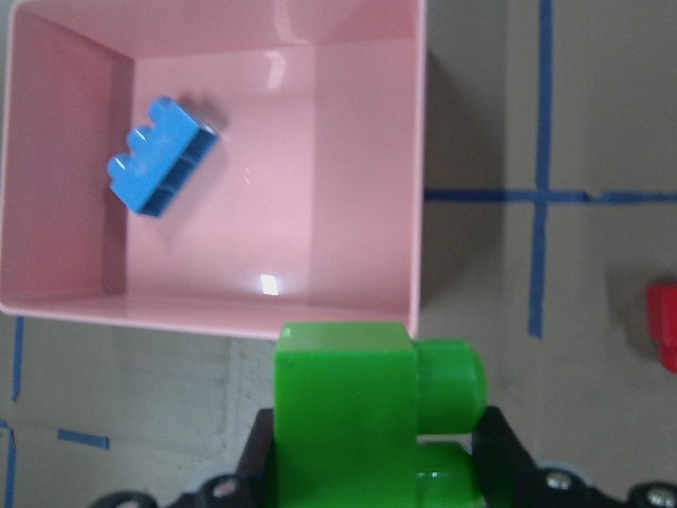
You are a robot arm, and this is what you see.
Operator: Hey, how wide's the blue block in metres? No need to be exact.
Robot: about 0.06 metres
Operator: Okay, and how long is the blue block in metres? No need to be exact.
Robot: about 0.10 metres
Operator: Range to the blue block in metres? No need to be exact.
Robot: about 0.42 metres
